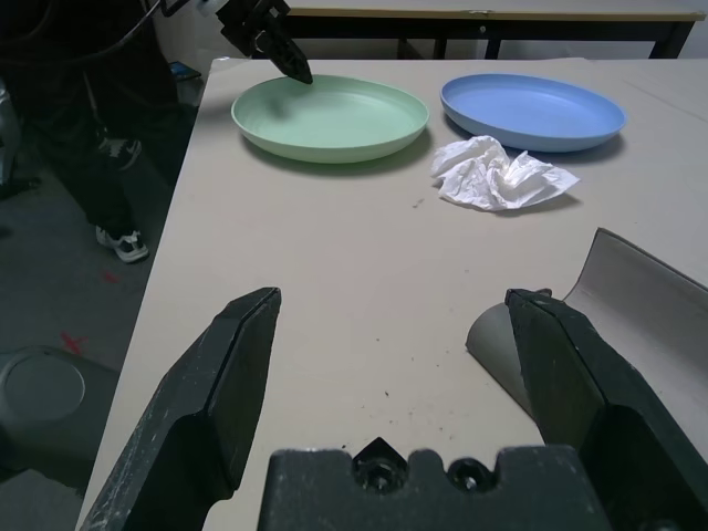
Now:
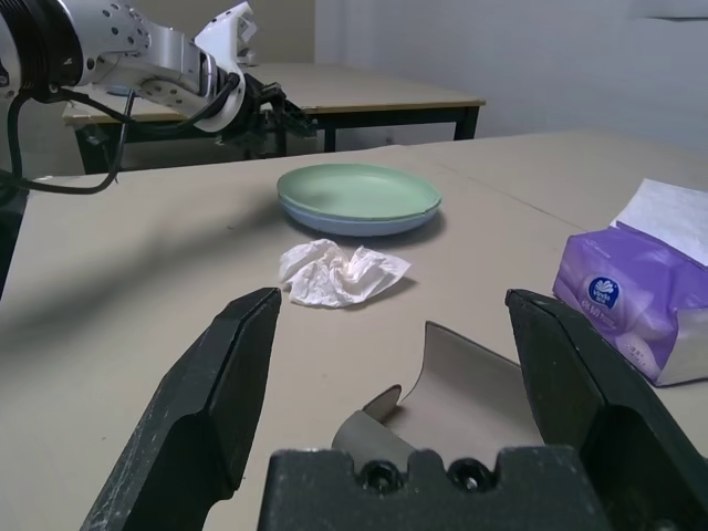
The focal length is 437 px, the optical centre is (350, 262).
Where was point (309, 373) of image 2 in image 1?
[451, 265]
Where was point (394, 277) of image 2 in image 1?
[556, 189]
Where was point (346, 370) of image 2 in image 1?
[491, 269]
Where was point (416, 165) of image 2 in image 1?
[599, 82]
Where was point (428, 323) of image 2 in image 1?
[600, 231]
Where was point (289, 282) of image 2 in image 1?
[441, 177]
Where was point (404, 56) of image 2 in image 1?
out of view
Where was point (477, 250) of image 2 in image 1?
[662, 179]
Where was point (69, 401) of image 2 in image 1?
[235, 245]
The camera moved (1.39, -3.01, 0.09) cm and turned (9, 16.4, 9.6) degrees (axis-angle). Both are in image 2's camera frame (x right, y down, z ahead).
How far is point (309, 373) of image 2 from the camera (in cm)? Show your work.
In image 1: (451, 265)
Lens distortion: small
With the camera's turn undone = (451, 265) rotated by (-9, -16.4, -9.6) degrees = (330, 327)
Shift in y = 327 - 373 = -46 px
Pixels from centre = 327 - 262 = 65 px
Depth = (focal length * move down - pixels from centre * move ahead) / shift = (437 * (-3.01) - 65 * 0.09) / (-46) = (-1315.37 - 5.85) / (-46) = -1321.22 / (-46) = 28.7 cm
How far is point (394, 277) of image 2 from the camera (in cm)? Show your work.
In image 1: (556, 189)
Lens distortion: small
With the camera's turn undone = (556, 189) rotated by (-9, -16.4, -9.6) degrees = (408, 241)
Shift in y = 241 - 277 = -36 px
Pixels from centre = 241 - 262 = -21 px
Depth = (focal length * move down - pixels from centre * move ahead) / shift = (437 * (-3.01) - (-21) * 0.09) / (-36) = (-1315.37 - (-1.89)) / (-36) = -1313.48 / (-36) = 36.5 cm
